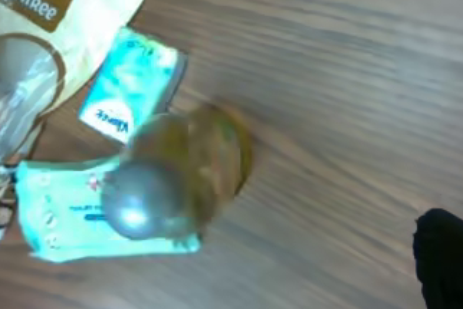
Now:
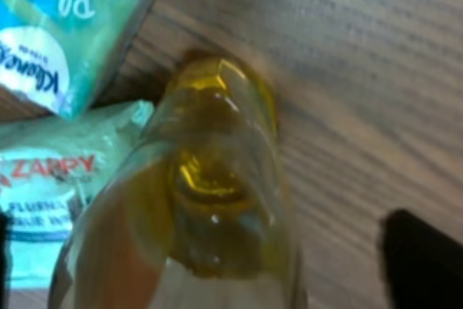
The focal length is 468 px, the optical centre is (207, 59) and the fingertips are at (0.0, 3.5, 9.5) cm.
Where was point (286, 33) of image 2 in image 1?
[252, 98]
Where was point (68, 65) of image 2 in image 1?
[133, 117]
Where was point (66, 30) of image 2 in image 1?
[132, 100]
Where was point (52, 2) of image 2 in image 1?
[125, 85]
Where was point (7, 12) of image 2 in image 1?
[104, 92]
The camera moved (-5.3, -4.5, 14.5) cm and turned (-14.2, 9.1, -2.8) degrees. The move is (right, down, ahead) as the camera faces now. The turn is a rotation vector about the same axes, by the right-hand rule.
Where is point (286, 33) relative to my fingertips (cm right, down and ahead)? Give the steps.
Match in image 1: (252, 98)
Lens distortion: small
Without the rotation = (252, 98) rotated by (14.2, -9.1, 2.8) degrees = (178, -19)
Shift in x = 178 - 286 = -108 px
Pixels from centre = 178 - 207 = -29 px
Depth = (focal length · move right - pixels from centre · move ahead) / shift = (468 · (-5.3) - (-29) · 14.5) / (-108) = (-2480.4 - (-420.5)) / (-108) = -2059.9 / (-108) = 19.1 cm
Right of the camera = (x - centre x) · depth / focal length = (286 - 207) · 19.1 / 468 = 3.2 cm
Down from the camera = (y - centre y) · depth / focal length = (33 - 59) · 19.1 / 468 = -1.1 cm
From the fingertips = (right, down, depth) - fingertips = (3.2, -1.1, 19.1) - (0.0, 3.5, 9.5) = (3.2, -4.6, 9.6) cm
Would the fingertips close on that exact spot? no
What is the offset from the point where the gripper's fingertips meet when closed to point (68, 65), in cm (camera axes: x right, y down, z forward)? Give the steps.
Match in image 1: (133, 117)
Lens distortion: small
Without the rotation = (133, 117) rotated by (14.2, -9.1, 2.8) degrees = (54, -6)
Shift in y = -6 - 65 = -71 px
Pixels from centre = -6 - 59 = -65 px
Depth = (focal length · move down - pixels from centre · move ahead) / shift = (468 · (-4.5) - (-65) · 14.5) / (-71) = (-2106 - (-942.5)) / (-71) = -1163.5 / (-71) = 16.4 cm
Right of the camera = (x - centre x) · depth / focal length = (68 - 207) · 16.4 / 468 = -4.9 cm
Down from the camera = (y - centre y) · depth / focal length = (65 - 59) · 16.4 / 468 = 0.2 cm
From the fingertips = (right, down, depth) - fingertips = (-4.9, 0.2, 16.4) - (0.0, 3.5, 9.5) = (-4.9, -3.3, 6.9) cm
Would the fingertips close on that exact spot? no
